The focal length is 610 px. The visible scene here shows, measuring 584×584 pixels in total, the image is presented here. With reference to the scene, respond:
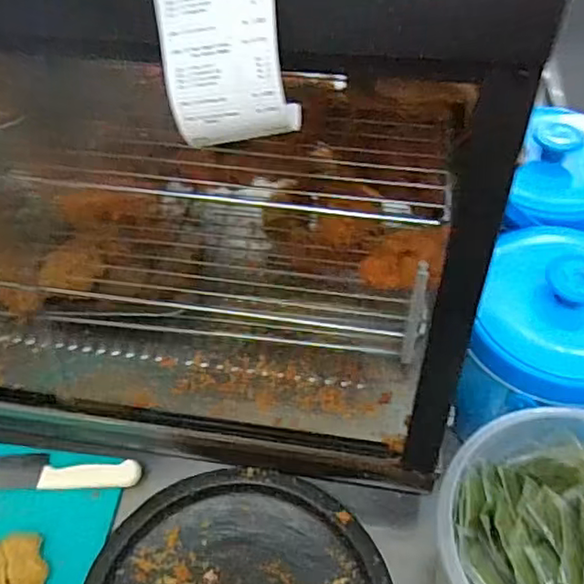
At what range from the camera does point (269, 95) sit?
0.412 m

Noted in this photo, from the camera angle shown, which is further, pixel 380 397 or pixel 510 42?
pixel 380 397

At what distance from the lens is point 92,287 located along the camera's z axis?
0.750m

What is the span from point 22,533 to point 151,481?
0.547ft

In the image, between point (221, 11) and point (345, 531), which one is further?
point (345, 531)

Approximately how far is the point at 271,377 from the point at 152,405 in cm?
14.9

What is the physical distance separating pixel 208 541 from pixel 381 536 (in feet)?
0.720

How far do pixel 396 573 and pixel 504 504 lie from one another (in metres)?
0.224

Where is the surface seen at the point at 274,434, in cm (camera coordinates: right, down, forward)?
(-2.1, 17.2, 71.9)

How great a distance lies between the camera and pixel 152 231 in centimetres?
77.7

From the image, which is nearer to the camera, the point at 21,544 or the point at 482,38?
the point at 482,38

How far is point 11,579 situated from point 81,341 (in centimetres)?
29.9

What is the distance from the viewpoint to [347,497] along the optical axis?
0.789 m

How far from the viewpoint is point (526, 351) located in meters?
0.640

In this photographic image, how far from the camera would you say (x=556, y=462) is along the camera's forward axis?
0.631m

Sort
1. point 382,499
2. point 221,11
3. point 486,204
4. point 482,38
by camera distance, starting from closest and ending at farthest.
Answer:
point 221,11, point 482,38, point 486,204, point 382,499

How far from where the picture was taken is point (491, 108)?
46.2 cm

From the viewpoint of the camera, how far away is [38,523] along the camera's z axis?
2.490 ft

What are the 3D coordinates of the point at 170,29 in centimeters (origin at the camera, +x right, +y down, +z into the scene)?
(-8.1, -17.1, 41.3)

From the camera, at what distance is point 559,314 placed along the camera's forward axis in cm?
63.5

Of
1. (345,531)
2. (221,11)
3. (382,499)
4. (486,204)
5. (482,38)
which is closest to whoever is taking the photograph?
(221,11)

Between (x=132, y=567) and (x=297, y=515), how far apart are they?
202mm

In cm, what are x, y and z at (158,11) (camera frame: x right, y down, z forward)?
(-8.8, -18.3, 41.3)
